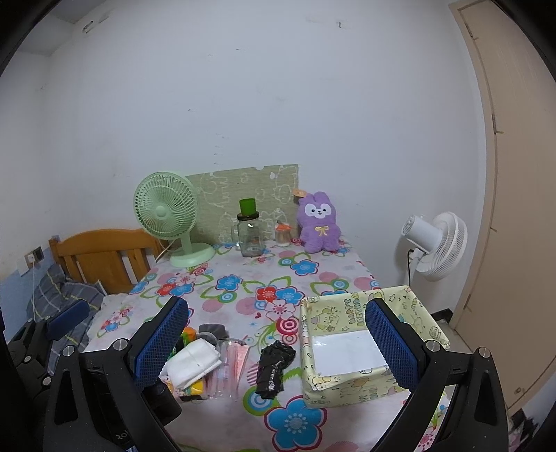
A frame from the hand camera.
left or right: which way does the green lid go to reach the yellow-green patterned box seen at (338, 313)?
right

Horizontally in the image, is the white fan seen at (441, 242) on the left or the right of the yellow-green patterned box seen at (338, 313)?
right

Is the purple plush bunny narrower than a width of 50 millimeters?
no

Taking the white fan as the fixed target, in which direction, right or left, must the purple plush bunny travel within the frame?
right

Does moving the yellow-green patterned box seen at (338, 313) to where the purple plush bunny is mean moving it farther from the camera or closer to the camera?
farther

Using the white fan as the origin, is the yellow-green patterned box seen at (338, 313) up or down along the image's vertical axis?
down

